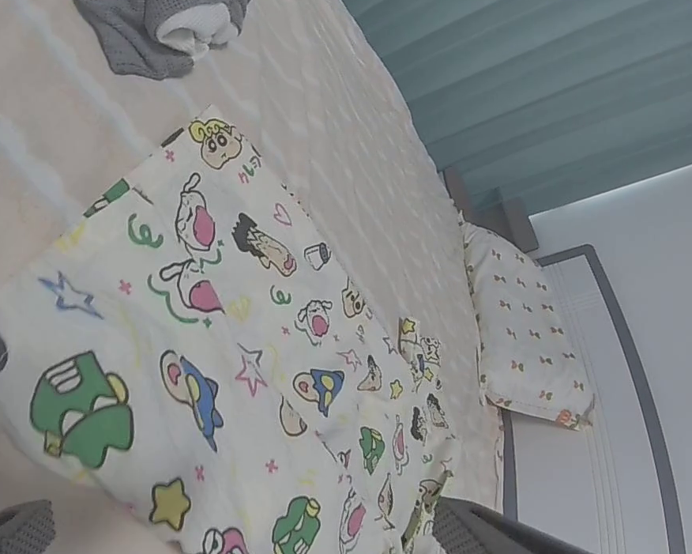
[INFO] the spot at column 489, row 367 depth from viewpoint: 1.043 metres.
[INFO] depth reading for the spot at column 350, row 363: 0.365 metres.
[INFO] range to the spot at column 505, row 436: 1.197 metres.
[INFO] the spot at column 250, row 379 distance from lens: 0.225 metres.
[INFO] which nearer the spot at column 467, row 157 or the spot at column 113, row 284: The spot at column 113, row 284.
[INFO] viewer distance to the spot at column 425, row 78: 1.537 metres.
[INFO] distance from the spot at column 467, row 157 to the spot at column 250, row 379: 1.753 metres.
